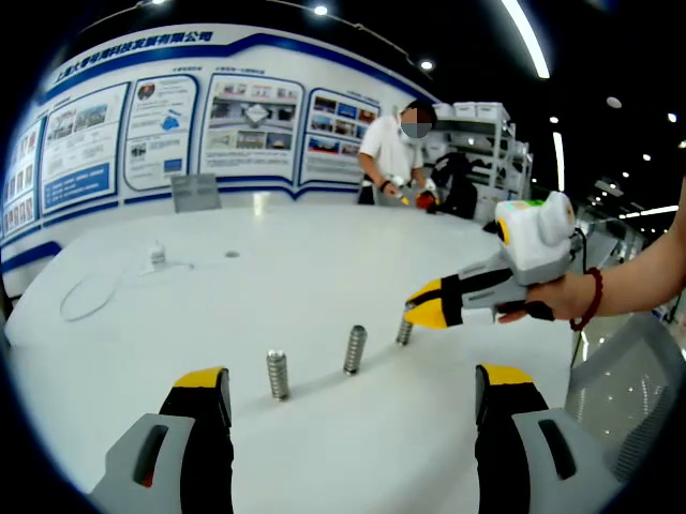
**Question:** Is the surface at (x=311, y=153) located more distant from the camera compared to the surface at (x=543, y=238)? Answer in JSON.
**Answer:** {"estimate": true}

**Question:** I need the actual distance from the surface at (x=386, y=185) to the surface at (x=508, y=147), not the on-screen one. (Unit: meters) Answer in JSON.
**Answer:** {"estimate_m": 2.24}

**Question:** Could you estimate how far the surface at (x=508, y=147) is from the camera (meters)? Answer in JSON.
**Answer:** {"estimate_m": 2.12}

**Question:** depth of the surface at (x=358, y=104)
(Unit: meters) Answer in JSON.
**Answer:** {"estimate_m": 2.19}

